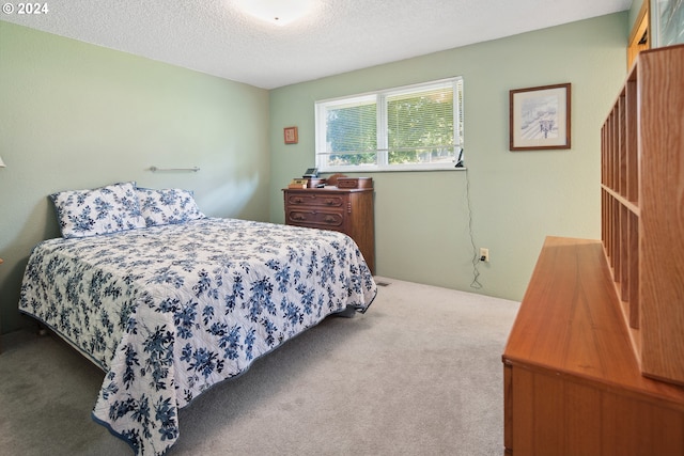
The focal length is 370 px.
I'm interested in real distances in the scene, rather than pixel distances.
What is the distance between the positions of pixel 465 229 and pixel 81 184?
10.9ft

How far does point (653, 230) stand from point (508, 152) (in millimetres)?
2695

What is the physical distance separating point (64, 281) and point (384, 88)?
313cm

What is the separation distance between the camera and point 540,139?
9.76ft

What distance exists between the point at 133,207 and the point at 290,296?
1.83 m

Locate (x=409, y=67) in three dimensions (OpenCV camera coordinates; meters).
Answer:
(0.66, -1.56, 3.60)

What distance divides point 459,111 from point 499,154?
559 millimetres

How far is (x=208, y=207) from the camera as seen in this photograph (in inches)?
161

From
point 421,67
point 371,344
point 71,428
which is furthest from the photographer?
point 421,67

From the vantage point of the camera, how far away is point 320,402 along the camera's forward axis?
1815 mm

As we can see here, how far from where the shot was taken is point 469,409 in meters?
1.73

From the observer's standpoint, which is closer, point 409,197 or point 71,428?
point 71,428

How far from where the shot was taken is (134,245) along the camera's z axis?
236 cm

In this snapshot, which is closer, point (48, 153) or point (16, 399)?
point (16, 399)

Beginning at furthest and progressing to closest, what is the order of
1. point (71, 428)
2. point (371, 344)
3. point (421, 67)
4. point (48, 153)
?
point (421, 67) → point (48, 153) → point (371, 344) → point (71, 428)

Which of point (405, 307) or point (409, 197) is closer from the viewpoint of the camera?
point (405, 307)

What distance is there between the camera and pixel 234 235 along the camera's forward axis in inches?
105

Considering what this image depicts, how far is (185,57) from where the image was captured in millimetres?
3428

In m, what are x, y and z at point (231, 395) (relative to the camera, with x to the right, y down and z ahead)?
(-0.56, 0.85, 1.88)

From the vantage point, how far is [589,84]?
9.07 ft

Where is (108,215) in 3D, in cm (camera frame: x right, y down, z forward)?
(-183, -10, 290)

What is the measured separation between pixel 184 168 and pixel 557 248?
11.1 feet

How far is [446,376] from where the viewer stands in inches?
79.3
